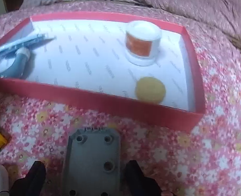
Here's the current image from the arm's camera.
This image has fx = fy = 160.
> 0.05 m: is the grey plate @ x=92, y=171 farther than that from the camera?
yep
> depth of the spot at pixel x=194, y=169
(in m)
approx. 0.120 m
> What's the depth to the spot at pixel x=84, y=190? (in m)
approx. 0.103 m
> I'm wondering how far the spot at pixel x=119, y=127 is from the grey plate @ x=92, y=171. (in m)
approx. 0.047 m
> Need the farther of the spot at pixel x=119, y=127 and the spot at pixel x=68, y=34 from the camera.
the spot at pixel x=68, y=34
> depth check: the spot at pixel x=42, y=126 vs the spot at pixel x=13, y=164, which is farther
the spot at pixel x=42, y=126
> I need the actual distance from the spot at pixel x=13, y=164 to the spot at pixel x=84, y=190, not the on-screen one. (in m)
approx. 0.070 m
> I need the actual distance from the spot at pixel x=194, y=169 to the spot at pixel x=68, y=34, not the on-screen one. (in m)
approx. 0.260 m
